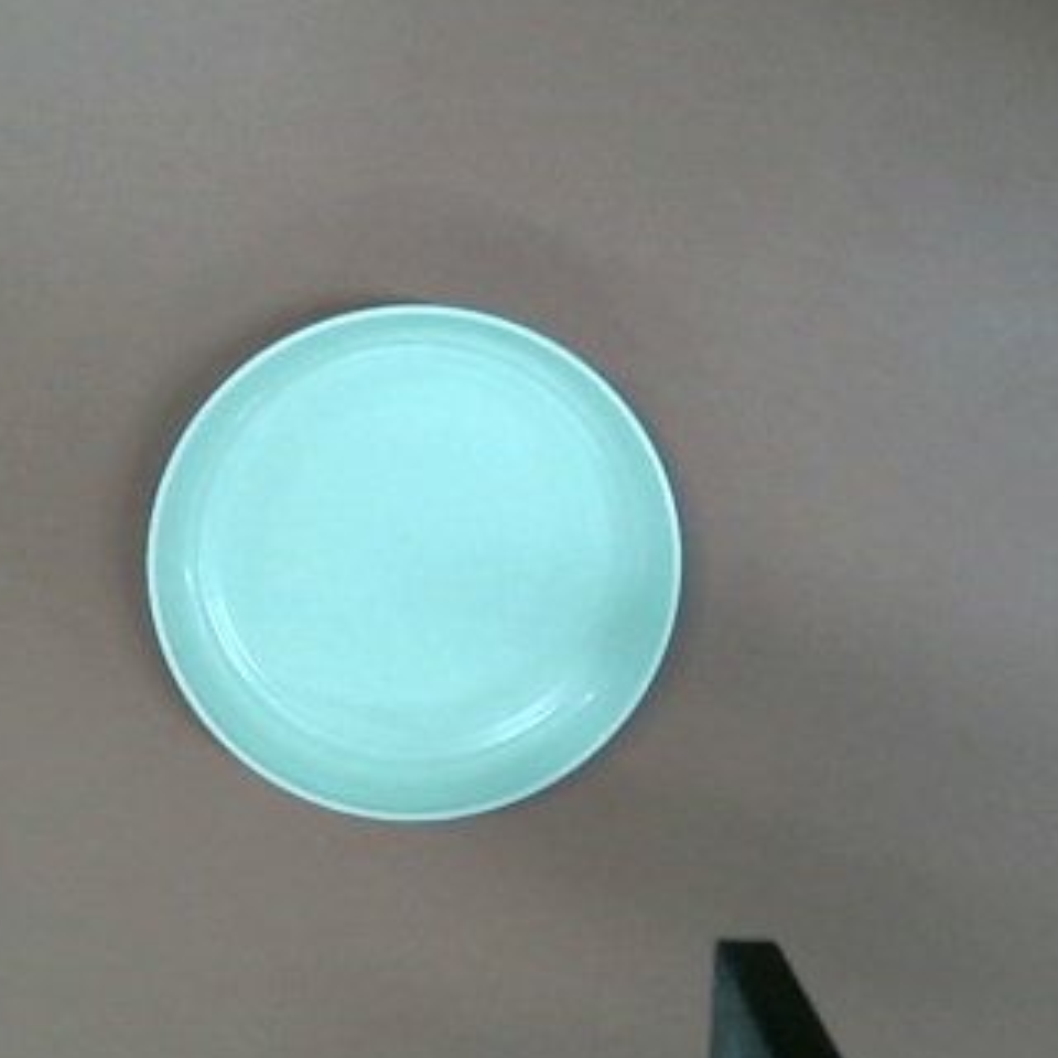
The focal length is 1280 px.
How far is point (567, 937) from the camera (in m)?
0.536
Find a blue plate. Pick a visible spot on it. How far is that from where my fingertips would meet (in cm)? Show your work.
Where the fingertips would meet: at (347, 966), depth ≈ 16.4 cm
Blue plate: at (411, 560), depth ≈ 49.7 cm
Forward = object depth − fingertip depth = 49.7 − 16.4 = 33.3 cm
Right of the fingertips ≈ 0.3 cm
Down from the fingertips ≈ -3.7 cm
Total distance = √(forward² + right² + down²) = √(33.3² + 0.3² + (-3.7)²) = 33.5 cm
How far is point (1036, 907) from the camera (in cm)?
53.9
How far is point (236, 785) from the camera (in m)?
0.519
